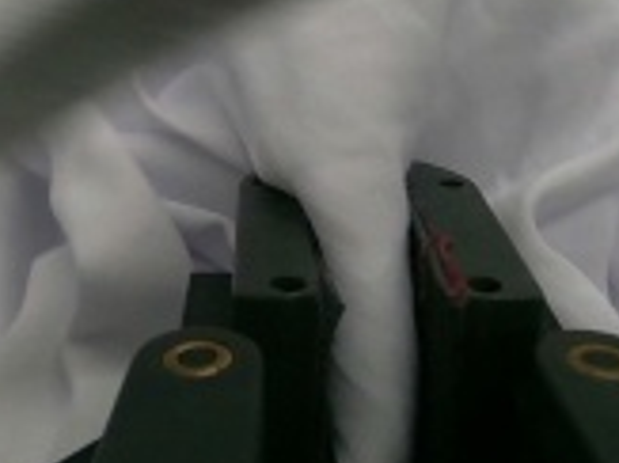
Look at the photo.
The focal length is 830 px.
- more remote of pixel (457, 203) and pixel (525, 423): Pixel (457, 203)
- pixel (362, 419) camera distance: 3.3 inches
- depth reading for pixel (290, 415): 3.1 inches
